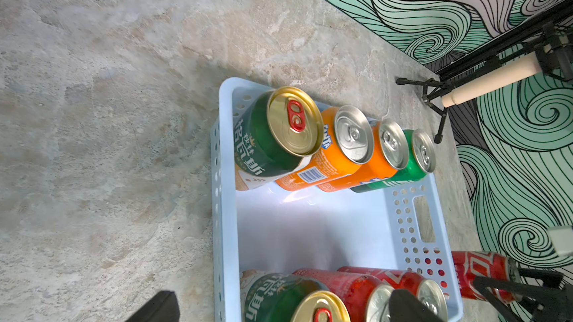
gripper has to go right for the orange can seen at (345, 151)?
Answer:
yes
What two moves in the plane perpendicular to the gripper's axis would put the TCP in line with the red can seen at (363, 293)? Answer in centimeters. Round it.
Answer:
Shift 7 cm to the right and 7 cm down.
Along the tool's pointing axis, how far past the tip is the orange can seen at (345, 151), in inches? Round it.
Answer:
The orange can seen at (345, 151): 5 in.
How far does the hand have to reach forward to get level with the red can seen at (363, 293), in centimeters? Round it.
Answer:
Still 6 cm.
